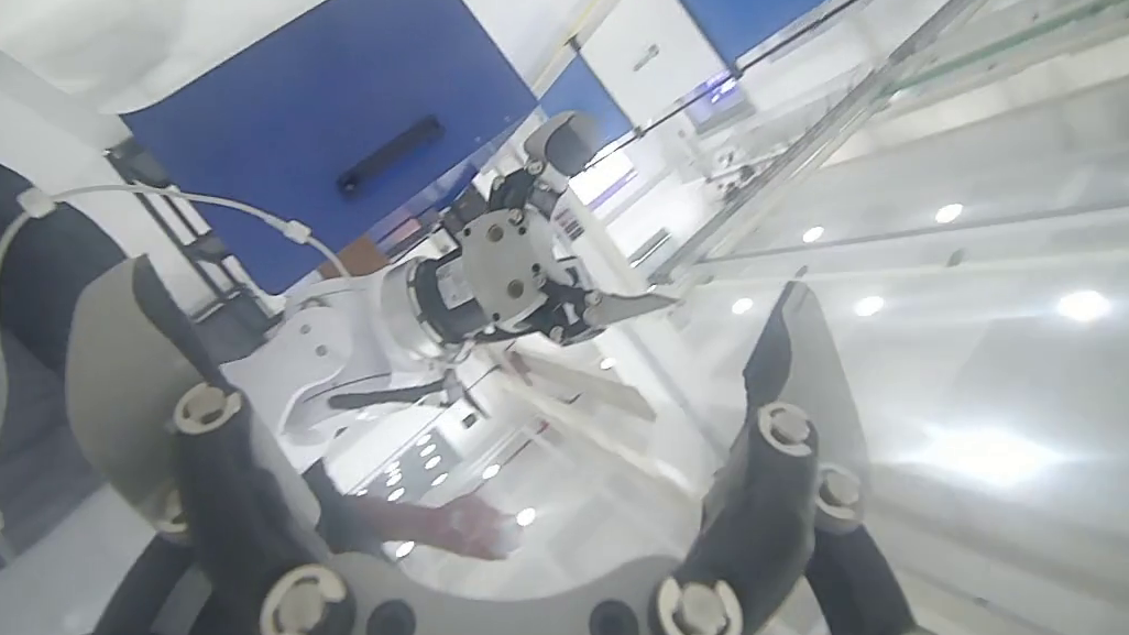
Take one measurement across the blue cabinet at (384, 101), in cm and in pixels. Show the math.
Actual size ≈ 36.7 cm
Endpoints: (222, 194), (492, 40)
Size in the image = sqrt((492 - 222)^2 + (194 - 40)^2) = 311 px
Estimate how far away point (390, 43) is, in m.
0.602
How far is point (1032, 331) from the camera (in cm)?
406.1
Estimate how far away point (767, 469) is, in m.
0.077
